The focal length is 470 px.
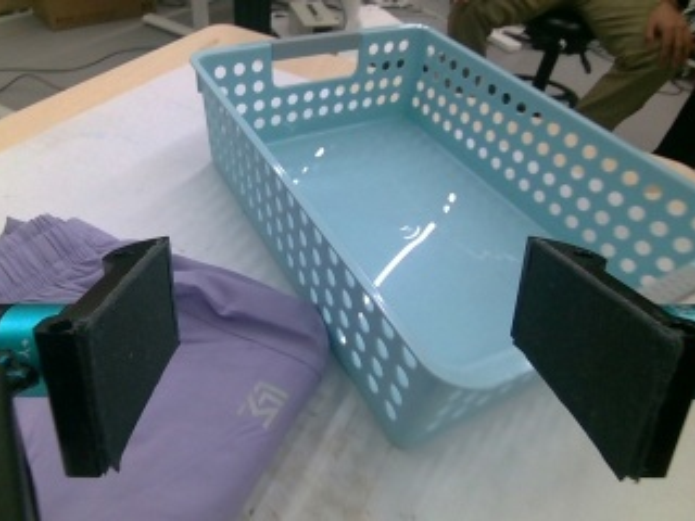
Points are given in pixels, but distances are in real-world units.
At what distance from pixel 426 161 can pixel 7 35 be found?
2459 millimetres

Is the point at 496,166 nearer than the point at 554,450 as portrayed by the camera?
No

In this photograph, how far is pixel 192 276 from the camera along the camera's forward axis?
0.249 m

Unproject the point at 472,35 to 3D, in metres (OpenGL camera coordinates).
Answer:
(0.403, 0.734, -1.574)

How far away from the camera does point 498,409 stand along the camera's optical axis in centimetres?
25.4

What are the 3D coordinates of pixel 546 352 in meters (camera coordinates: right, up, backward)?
(0.040, -0.019, -0.099)

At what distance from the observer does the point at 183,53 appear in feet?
1.763

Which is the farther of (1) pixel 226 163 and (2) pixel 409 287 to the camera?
(1) pixel 226 163

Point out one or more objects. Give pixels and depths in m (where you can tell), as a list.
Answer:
- garment [213,359]: 0.234 m
- basket [279,218]: 0.271 m
- seated person [633,74]

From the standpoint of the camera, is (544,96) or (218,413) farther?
(544,96)

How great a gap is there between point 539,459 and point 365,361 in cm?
9.9

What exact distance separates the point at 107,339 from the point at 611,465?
0.273ft

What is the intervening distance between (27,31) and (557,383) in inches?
107.50

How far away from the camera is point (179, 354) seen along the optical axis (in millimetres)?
238

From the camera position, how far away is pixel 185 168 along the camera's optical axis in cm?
36.5

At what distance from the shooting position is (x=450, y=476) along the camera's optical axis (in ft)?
0.740

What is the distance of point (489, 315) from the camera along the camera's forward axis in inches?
11.80

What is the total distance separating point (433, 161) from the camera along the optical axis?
0.414m
